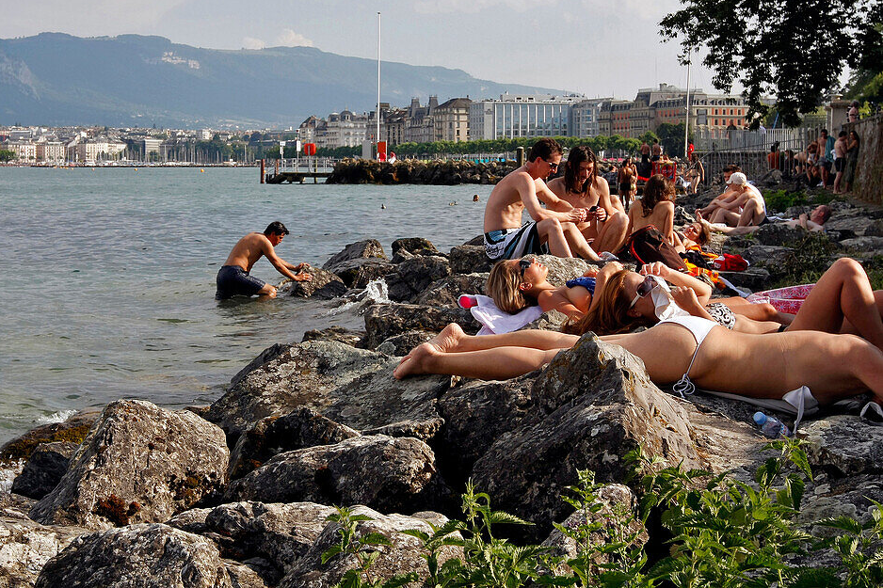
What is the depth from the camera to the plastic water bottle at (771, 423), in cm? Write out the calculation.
Opposite edges: (754, 414), (788, 436)
True span across the view ≈ 19.6 cm
Span in pixels = √((788 − 754)² + (436 − 414)²) = 40 px
Focal length ≈ 910 px
Distance from the camera = focal length × true span ÷ span in pixels = 910 × 19.6 ÷ 40 = 445.9 cm
